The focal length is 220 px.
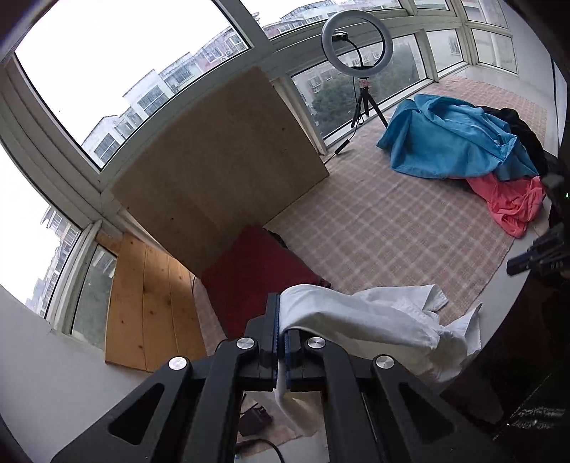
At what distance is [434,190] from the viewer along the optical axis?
43.0 centimetres

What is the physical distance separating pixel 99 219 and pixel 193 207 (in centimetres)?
31.0

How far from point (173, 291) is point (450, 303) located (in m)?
0.668

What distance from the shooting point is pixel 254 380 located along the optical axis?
0.209ft

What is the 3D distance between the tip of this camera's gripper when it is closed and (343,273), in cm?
34.3

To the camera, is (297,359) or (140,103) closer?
(297,359)

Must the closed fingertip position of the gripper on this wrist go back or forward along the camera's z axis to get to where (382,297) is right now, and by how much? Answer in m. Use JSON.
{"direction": "forward", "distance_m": 0.228}

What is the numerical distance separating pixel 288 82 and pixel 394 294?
2.094ft

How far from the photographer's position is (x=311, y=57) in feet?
1.613

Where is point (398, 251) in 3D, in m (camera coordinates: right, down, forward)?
(0.245, 0.015, 0.407)

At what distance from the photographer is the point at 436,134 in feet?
1.267

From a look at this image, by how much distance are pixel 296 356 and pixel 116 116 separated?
0.699 meters

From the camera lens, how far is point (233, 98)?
48.2 cm

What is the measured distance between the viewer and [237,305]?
452 millimetres

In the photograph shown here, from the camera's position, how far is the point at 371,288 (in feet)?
1.257

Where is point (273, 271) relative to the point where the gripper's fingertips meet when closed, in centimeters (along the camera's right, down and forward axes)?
(-1.3, 2.2, 32.3)

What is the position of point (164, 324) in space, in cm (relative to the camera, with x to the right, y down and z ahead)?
(-27.7, 19.3, 45.2)

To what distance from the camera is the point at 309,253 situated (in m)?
0.519

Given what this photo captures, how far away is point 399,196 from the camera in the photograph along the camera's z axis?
47.6cm

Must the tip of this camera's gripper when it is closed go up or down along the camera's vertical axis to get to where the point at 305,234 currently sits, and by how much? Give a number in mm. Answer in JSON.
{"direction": "up", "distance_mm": 58}

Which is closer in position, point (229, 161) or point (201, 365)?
point (201, 365)

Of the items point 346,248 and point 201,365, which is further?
point 346,248

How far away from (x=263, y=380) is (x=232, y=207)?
58.8 cm

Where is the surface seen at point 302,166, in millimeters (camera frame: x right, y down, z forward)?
(69, -229, 622)

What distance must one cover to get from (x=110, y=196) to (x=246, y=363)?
67.6cm
